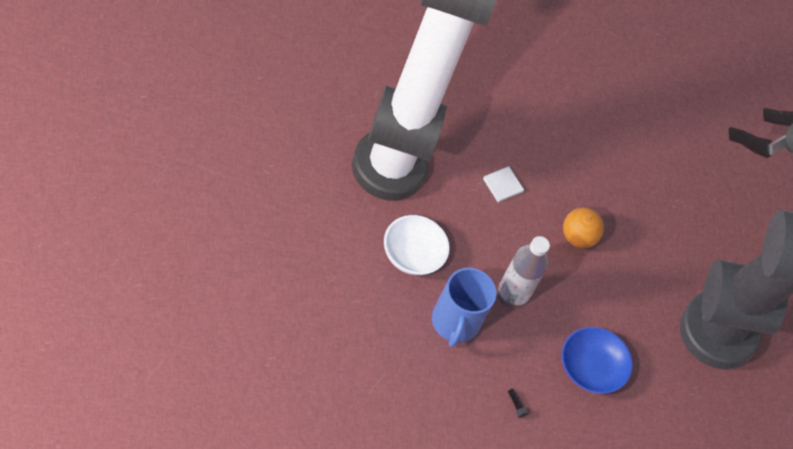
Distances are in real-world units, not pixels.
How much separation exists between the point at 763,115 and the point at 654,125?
0.21 meters

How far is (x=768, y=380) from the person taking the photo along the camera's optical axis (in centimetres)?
423.0

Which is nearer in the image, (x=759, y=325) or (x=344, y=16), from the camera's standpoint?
(x=759, y=325)

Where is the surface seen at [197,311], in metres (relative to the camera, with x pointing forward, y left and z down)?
(4.054, 0.335, 0.148)

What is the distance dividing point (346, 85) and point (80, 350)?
2.387 feet

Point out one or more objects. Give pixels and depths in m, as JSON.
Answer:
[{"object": "tile", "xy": [503, 184], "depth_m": 4.298}, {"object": "bolt", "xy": [517, 404], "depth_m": 4.085}]

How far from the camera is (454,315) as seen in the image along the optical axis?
4.06 metres

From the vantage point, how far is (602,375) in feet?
13.64

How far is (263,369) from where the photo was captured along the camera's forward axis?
4.03m

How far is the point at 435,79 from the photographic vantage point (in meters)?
3.98

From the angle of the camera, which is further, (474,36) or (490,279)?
(474,36)

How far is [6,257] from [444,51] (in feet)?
2.67

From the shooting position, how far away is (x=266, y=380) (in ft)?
13.19

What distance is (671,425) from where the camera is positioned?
4.14 metres

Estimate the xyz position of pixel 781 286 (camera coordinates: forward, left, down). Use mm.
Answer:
(3905, -625, 101)

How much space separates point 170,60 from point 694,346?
1.06m

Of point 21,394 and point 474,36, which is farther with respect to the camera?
point 474,36

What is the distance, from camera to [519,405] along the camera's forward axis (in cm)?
408.3
